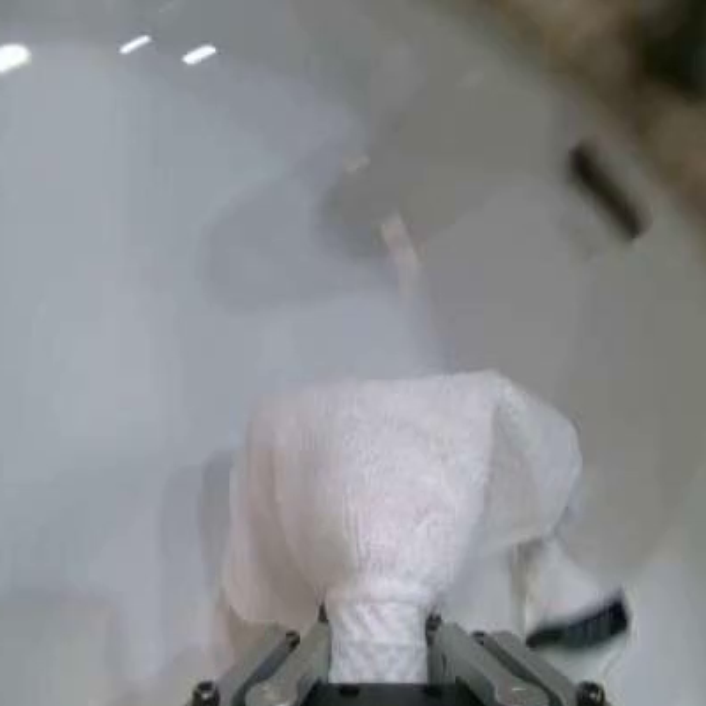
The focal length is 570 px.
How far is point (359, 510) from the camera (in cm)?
17.8
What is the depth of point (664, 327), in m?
0.247
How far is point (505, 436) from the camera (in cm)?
20.2
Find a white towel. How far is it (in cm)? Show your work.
Pixel: (371, 484)
Opposite edges: (256, 413), (465, 560)
Apparent size = √((465 − 256)² + (560 − 413)²) = 256 px
True size ≈ 8.2 cm
Distance from the camera = focal length × true size ÷ apparent size = 570 × 8.2 ÷ 256 = 18.3 cm
